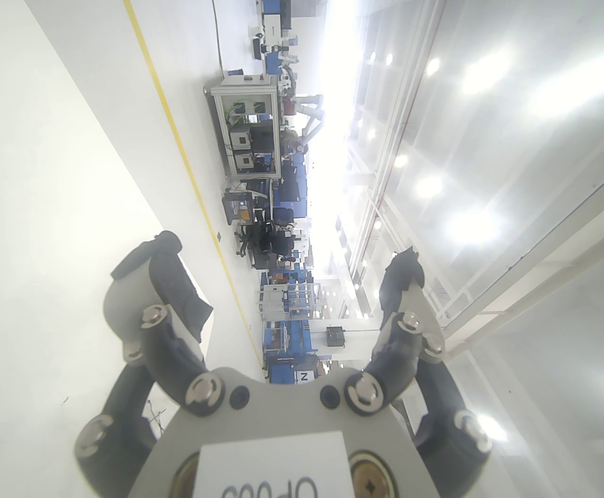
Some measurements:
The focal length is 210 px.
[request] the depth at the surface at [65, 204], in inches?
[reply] 12.8 in.
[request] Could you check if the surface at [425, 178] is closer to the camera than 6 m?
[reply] Yes.
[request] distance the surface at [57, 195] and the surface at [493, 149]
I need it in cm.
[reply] 463.1 cm.
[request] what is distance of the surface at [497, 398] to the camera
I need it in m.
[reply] 3.887 m.
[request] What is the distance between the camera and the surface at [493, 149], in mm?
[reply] 3154 mm.
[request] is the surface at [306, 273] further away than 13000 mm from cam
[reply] No.
